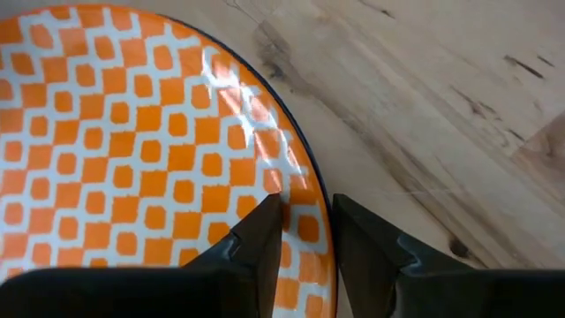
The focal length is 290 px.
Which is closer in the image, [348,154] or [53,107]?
[348,154]

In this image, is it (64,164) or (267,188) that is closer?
(267,188)

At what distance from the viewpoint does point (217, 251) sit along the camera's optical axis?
0.204ft

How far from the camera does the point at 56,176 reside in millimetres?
128

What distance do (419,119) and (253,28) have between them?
6.9 cm

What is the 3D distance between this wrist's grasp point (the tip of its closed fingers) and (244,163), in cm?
3.0

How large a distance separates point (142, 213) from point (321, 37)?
0.100 meters

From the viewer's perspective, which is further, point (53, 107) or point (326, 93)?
point (53, 107)

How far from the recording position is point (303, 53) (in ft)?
0.344

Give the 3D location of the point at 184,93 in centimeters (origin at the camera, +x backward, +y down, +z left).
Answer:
(-11.6, -2.6, 4.0)

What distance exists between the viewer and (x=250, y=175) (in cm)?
11.0

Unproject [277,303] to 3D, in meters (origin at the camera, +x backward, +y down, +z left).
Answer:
(-0.106, 0.054, 0.002)

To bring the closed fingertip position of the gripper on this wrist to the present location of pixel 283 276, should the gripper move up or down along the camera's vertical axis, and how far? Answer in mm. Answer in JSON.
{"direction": "down", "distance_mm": 25}

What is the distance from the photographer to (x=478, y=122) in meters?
0.096

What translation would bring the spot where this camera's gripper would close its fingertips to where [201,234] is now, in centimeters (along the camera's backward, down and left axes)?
(-0.5, 1.2, 4.3)

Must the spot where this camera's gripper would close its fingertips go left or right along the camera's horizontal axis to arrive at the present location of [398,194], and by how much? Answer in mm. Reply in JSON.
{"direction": "right", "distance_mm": 31}

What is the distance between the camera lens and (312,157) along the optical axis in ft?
0.334

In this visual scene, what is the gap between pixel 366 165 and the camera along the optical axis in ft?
0.337

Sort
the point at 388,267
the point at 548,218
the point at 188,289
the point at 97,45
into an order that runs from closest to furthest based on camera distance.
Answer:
the point at 188,289, the point at 388,267, the point at 548,218, the point at 97,45

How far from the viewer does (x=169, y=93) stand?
0.387 feet

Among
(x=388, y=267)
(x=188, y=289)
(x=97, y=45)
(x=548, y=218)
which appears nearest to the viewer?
(x=188, y=289)

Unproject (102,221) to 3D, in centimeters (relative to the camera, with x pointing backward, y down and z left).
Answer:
(-12.3, 2.7, 7.8)

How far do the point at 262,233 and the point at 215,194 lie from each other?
1.91 inches

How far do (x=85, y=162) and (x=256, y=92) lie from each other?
8.5cm

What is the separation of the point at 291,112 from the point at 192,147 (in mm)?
44

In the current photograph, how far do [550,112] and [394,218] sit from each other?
0.061m

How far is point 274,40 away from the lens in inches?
4.20
